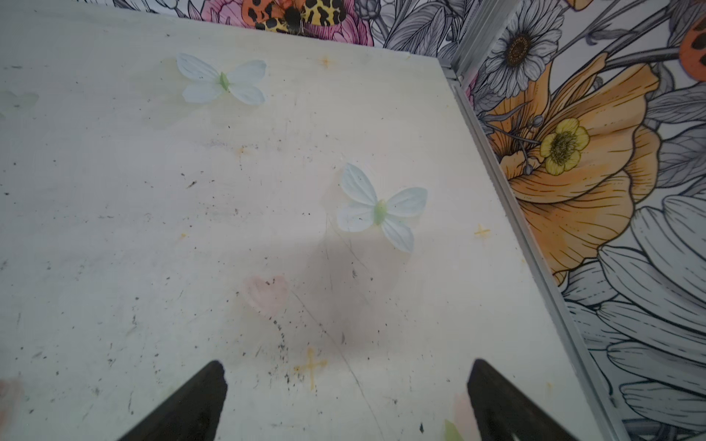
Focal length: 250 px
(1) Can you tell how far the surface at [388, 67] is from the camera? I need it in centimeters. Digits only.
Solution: 38.7
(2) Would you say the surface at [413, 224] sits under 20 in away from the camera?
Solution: yes
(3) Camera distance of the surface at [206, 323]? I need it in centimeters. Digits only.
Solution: 19.1
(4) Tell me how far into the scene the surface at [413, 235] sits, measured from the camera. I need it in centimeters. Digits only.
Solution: 26.5
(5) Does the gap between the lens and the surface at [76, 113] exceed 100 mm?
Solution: yes
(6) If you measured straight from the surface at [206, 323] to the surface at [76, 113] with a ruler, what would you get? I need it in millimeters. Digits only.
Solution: 245
